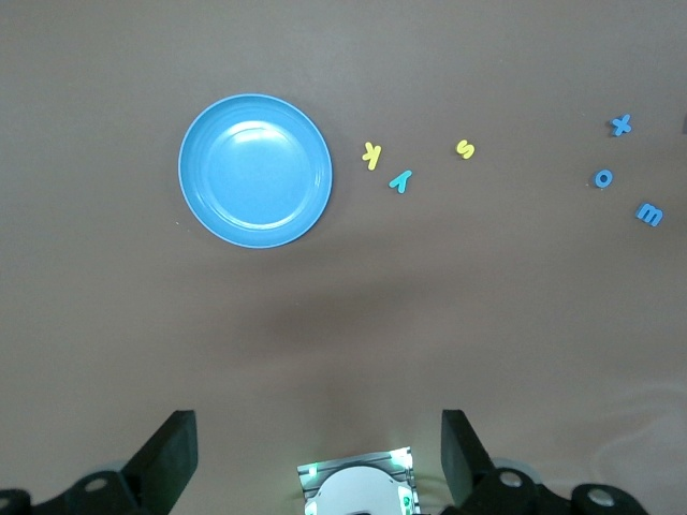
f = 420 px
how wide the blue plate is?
197 mm

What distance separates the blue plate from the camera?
553 mm

